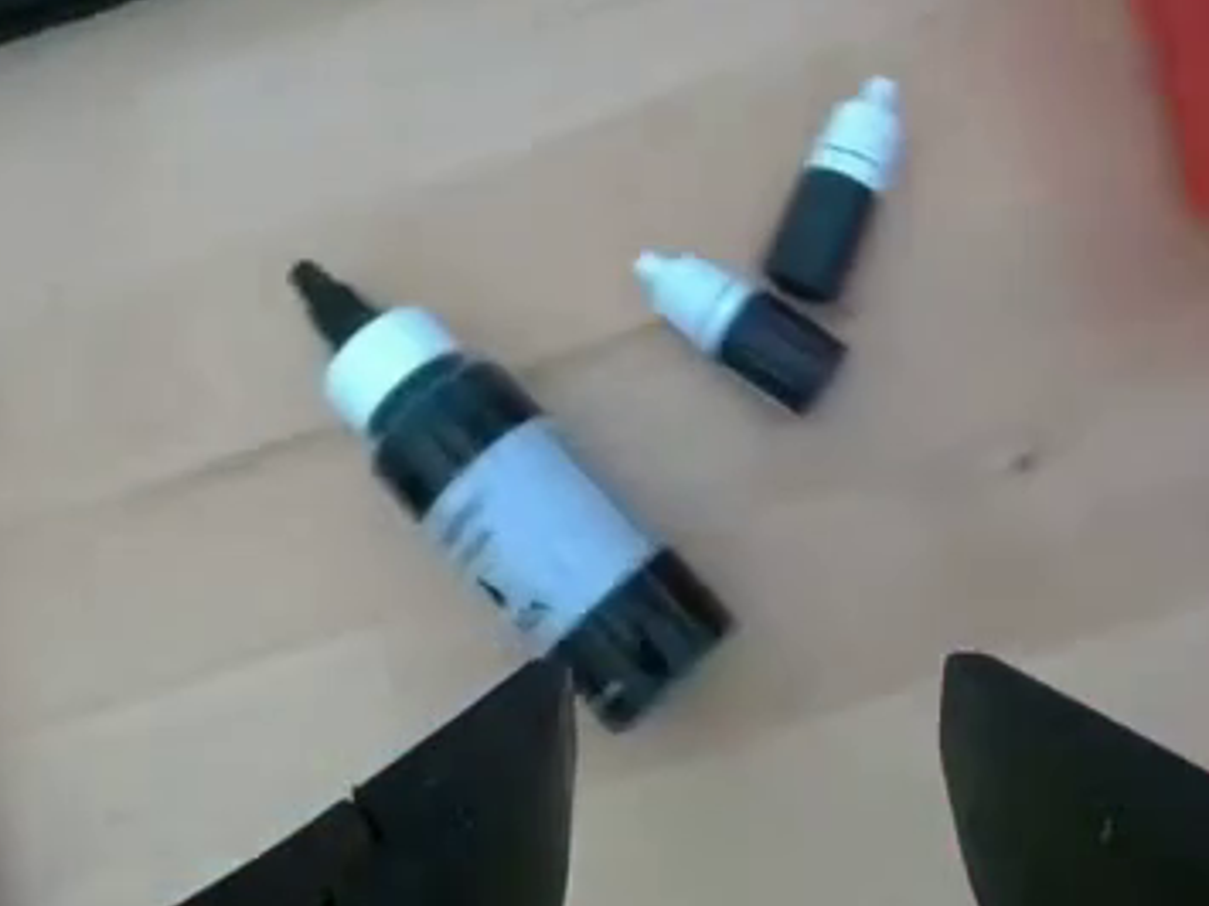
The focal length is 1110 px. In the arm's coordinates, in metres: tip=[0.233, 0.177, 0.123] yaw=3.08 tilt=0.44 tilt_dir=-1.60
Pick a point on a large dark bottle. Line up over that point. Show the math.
Large dark bottle: at (509, 509)
Where the gripper would land: (713, 652)
Error right in the image ~ -0.039 m
Error up in the image ~ 0.028 m
Image right, in the arm's axes = (cos(yaw), sin(yaw)) = (cos(3.08), sin(3.08)) = (-0.998, 0.062)
Image up, in the arm's axes = (-sin(yaw), cos(yaw)) = (-0.062, -0.998)
Move = error right * image right + error up * image up = -0.039 * (-0.998, 0.062) + 0.028 * (-0.062, -0.998) = (0.037, -0.030) m
New position = tip + move = (0.233, 0.177) + (0.037, -0.030) = (0.270, 0.147) m
Distance to move = sqrt(0.037**2 + (-0.030)**2) = 0.048 m
Lined up before the move (within 0.02 m)? 0.048 >= 0.02, so no
